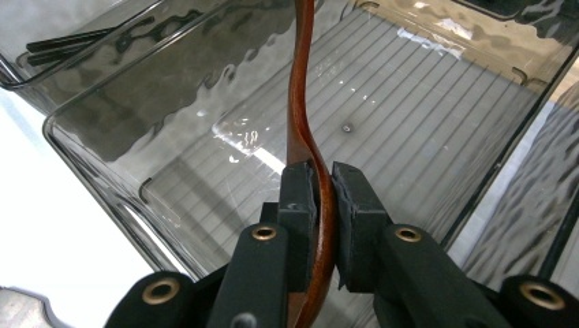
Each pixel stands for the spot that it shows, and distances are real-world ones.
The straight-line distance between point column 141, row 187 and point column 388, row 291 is 17.4 centimetres.
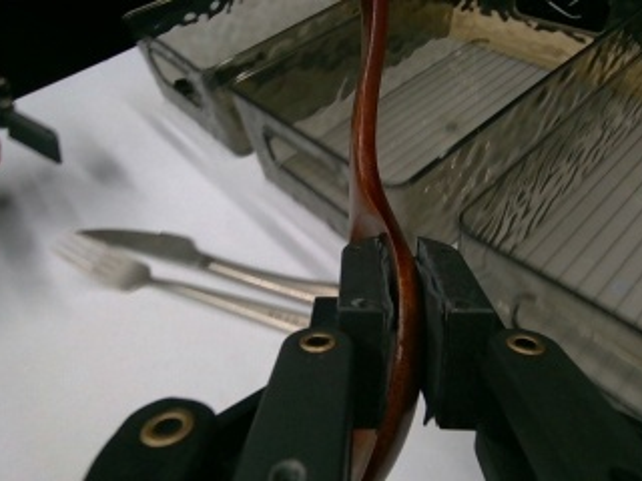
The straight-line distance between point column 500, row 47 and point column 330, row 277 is 28.2 centimetres.
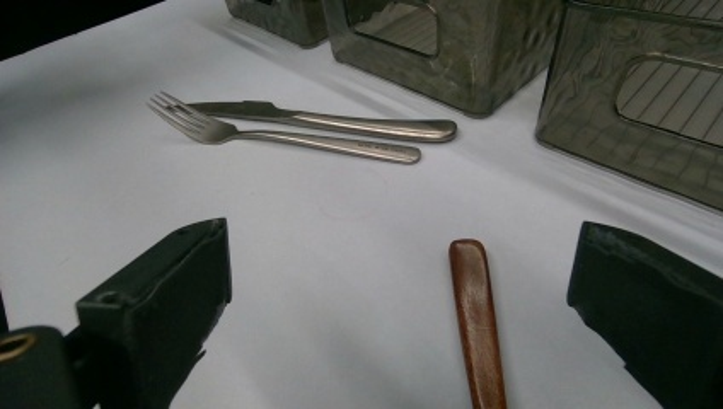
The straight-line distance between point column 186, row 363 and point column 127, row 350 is 1.6 centimetres.
